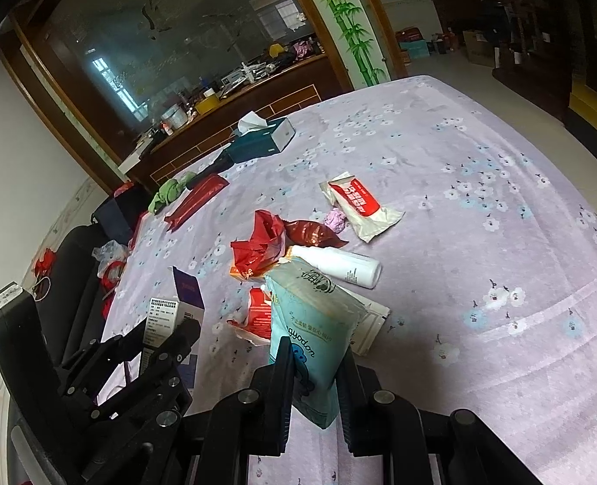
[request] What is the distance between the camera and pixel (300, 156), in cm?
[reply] 52.0 centimetres
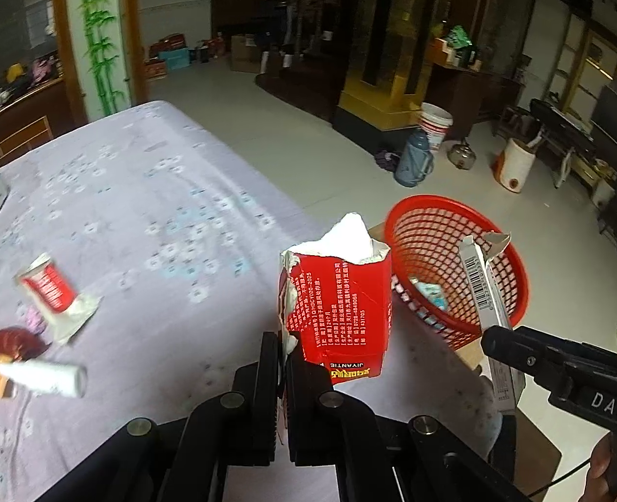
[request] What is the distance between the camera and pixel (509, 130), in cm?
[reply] 304.0 centimetres
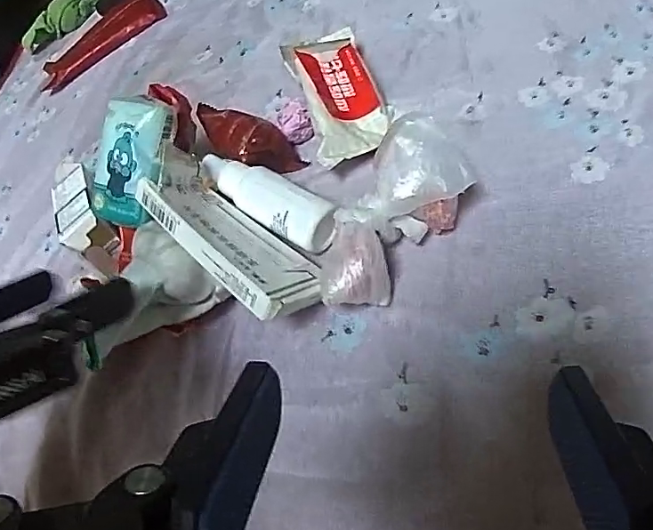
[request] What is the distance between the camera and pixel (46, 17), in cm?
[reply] 67.1 centimetres
